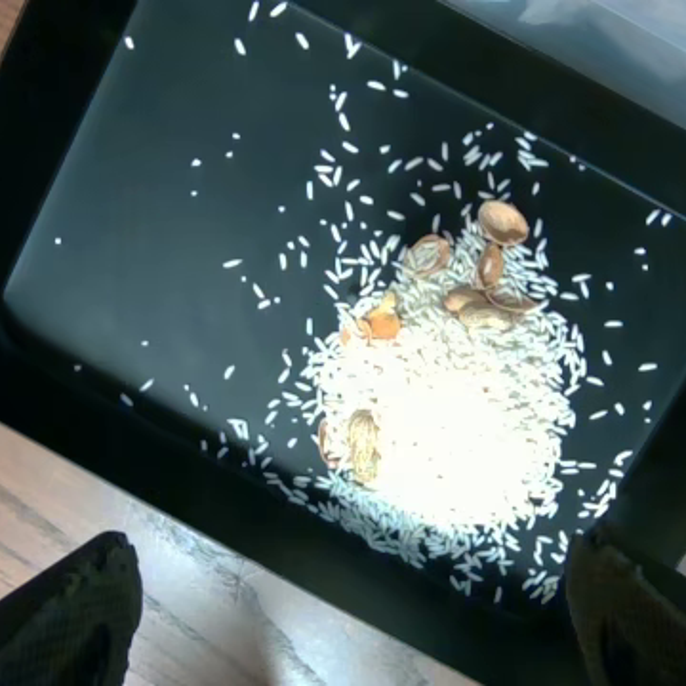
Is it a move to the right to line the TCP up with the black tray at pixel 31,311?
no

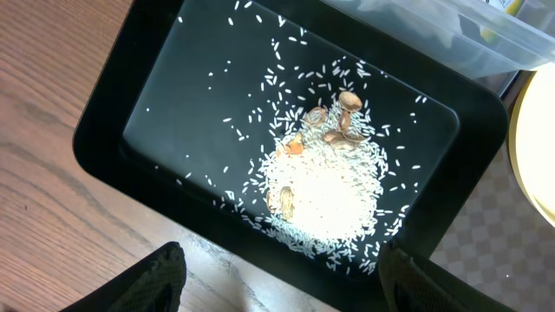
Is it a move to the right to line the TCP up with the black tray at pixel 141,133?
no

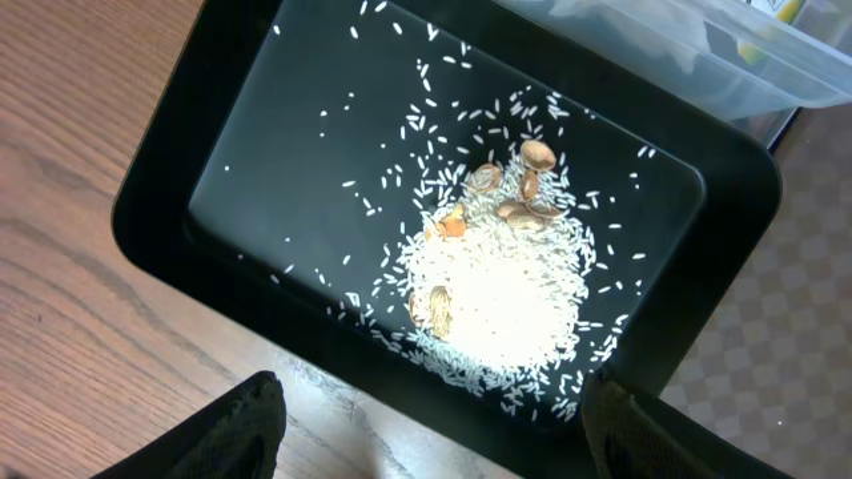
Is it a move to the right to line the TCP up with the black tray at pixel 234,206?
no

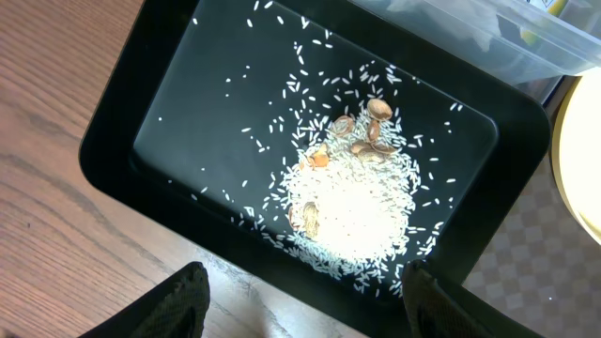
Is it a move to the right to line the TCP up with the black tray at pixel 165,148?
no

